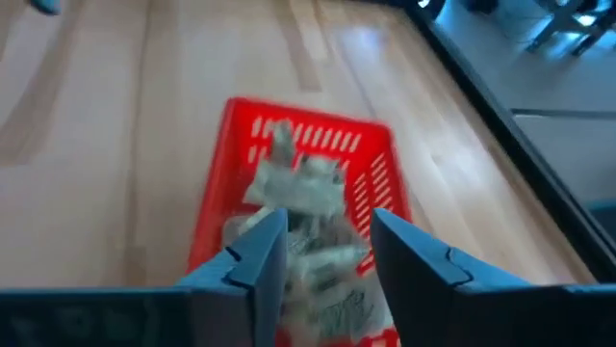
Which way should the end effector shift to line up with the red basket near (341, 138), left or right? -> right
